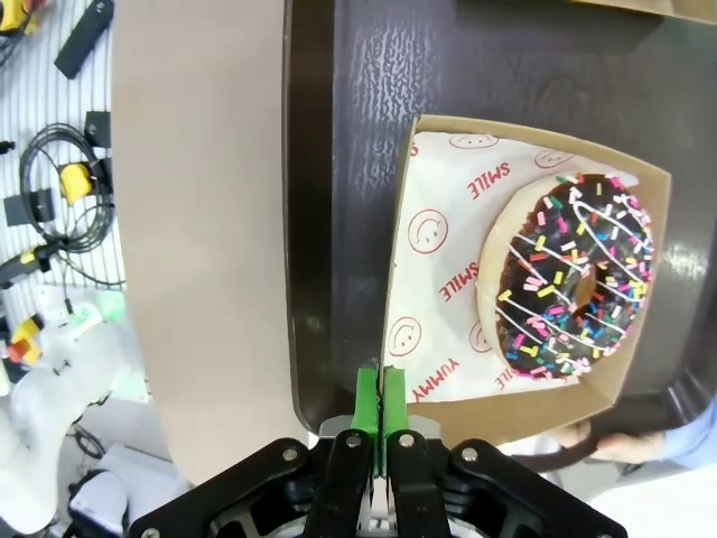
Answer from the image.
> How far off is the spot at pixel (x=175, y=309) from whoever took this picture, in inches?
18.5 inches from the camera.
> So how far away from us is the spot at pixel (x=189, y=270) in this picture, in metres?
The depth is 0.450 metres.
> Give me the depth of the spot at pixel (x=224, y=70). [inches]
14.5 inches or so.
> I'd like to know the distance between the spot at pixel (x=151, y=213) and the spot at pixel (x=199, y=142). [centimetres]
Around 10.4 centimetres.
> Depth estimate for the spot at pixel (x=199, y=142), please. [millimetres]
Around 397 millimetres.
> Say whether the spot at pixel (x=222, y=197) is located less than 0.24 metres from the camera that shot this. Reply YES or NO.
NO
